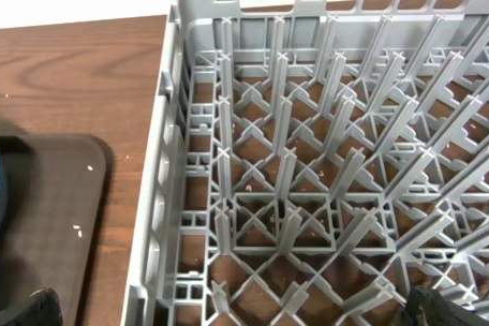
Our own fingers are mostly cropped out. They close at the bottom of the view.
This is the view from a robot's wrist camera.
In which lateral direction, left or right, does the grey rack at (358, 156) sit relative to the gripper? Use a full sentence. The grey rack at (358, 156) lies to the gripper's right.
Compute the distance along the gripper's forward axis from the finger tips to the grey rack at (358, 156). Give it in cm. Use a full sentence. Moving straight along its axis, the tool tip reaches the level of the grey rack at (358, 156) after 18 centimetres.
